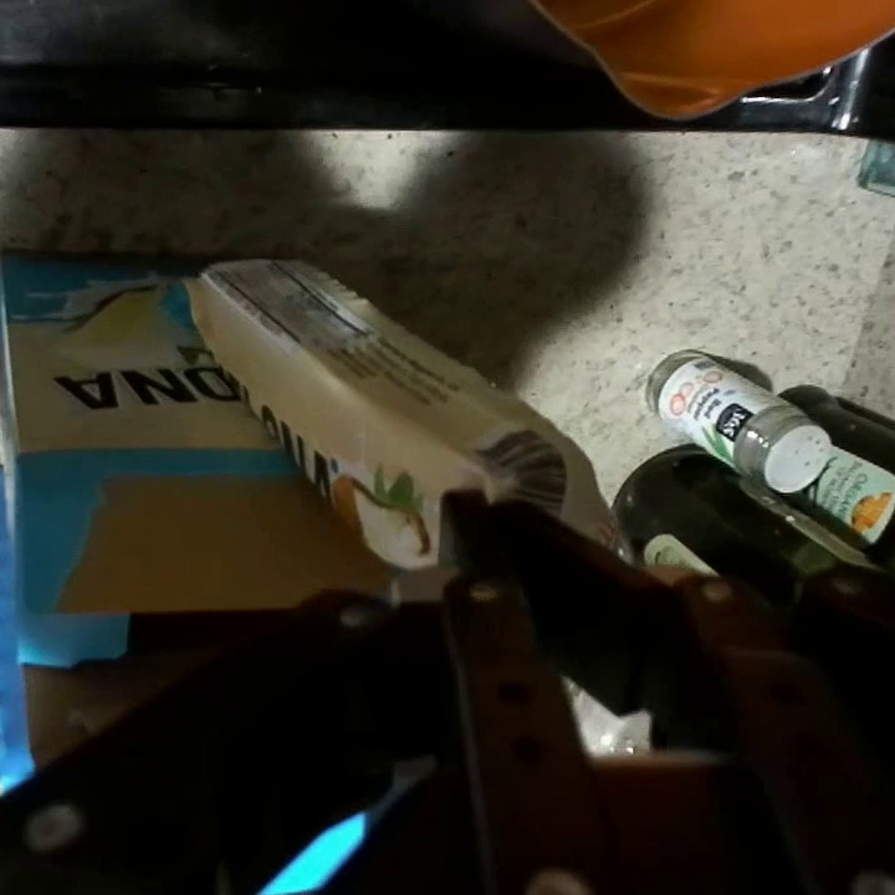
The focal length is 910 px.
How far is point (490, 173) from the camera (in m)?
0.46
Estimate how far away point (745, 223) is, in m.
0.52
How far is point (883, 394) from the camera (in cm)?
59.0
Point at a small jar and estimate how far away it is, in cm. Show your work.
Pixel: (748, 426)
Opposite edges: (653, 371), (820, 472)
Size in the image = sqrt((820 - 653)**2 + (472 - 371)**2) = 195 px
Real size ~ 10.8 cm
Depth = focal length * real size / size in the image = 910 * 10.8 / 195 = 50.4 cm
